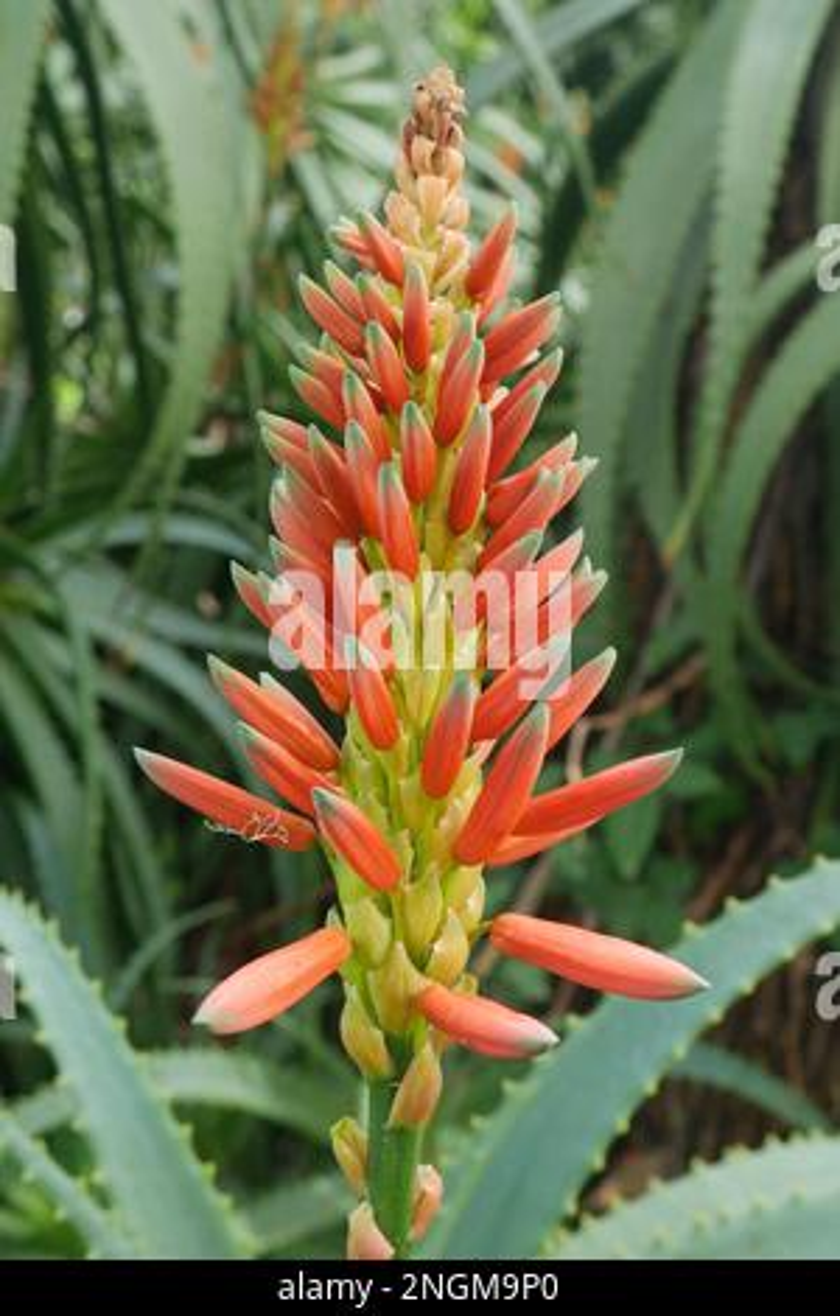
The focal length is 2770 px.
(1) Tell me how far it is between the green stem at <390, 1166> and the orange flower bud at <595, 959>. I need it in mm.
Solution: 60 mm
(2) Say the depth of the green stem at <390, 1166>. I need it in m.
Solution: 0.508 m
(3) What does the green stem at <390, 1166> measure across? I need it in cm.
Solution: 0.9 cm
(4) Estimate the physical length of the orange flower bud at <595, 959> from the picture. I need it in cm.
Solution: 3.8 cm
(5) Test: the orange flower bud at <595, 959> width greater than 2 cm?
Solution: nope
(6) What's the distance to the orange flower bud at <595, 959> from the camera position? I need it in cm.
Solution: 48.2 cm
